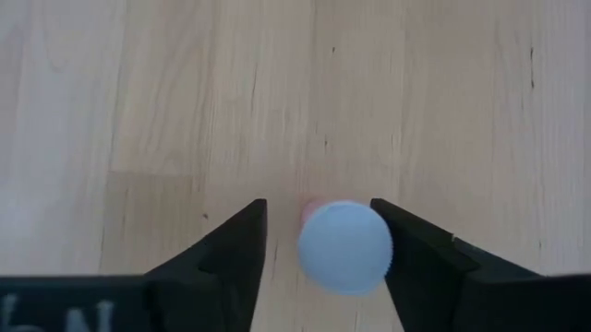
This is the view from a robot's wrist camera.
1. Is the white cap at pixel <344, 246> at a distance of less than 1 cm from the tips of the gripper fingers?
no
